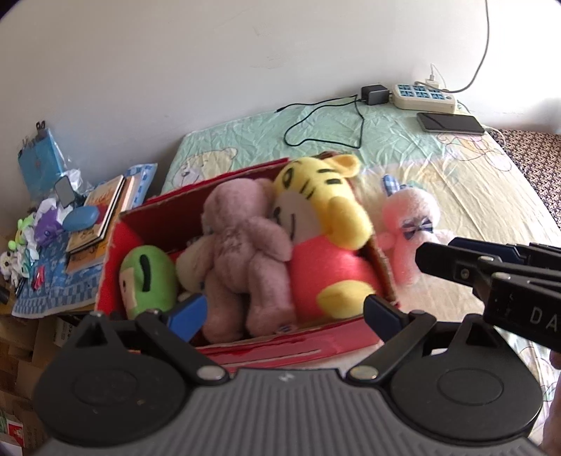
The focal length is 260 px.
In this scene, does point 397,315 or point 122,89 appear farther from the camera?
point 122,89

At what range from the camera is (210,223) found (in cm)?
24.0

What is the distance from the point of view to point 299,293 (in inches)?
8.39

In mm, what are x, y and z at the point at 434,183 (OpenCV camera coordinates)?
(252, -88, 399)

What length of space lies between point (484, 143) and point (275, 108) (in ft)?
1.73

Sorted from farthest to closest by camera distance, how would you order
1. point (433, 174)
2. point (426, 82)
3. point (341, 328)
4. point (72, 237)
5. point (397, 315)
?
point (426, 82), point (72, 237), point (433, 174), point (341, 328), point (397, 315)

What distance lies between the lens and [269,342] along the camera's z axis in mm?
180

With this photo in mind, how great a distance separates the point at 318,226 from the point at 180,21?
0.59m

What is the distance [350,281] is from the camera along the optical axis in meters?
0.18

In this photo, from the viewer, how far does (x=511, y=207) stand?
1.101 ft

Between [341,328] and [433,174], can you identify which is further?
[433,174]

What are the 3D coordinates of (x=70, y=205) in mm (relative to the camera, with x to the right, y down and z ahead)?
(-670, -86, 587)

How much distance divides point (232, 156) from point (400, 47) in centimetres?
51.6

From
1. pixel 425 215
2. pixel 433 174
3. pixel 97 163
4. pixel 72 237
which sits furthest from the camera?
pixel 97 163

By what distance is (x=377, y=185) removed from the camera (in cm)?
41.9

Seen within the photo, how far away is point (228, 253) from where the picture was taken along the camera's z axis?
0.23m

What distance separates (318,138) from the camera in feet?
1.73

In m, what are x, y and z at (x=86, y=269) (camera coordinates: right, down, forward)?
(-0.446, 0.079, 0.443)

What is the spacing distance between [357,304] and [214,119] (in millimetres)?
641

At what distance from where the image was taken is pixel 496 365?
50 mm

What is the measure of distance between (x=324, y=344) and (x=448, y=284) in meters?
0.20

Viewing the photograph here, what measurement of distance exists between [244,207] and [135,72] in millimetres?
583
